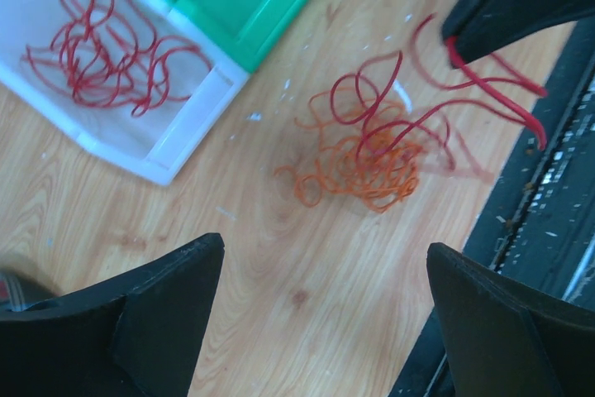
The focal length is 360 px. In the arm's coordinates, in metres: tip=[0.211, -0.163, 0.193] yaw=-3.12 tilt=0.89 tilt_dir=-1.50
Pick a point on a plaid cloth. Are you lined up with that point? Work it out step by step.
Plaid cloth: at (1, 291)
Spot straight below the gripper: (337, 225)
Gap right in the picture ~ -0.294 m
Gap up in the picture ~ -0.063 m
Picture right, in the arm's axes = (cos(yaw), sin(yaw)) = (cos(-3.12), sin(-3.12)) = (-1.000, -0.022)
Picture up, in the arm's axes = (-sin(yaw), cos(yaw)) = (0.022, -1.000)
Move = gap right * picture right + gap up * picture up = -0.294 * (-1.000, -0.022) + (-0.063) * (0.022, -1.000) = (0.293, 0.069) m
Target = tip + move = (0.211, -0.163) + (0.293, 0.069) = (0.504, -0.094) m
Length of the move = sqrt(0.293**2 + 0.069**2) = 0.301 m
Lined up (within 0.02 m)? 0.301 >= 0.02, so no
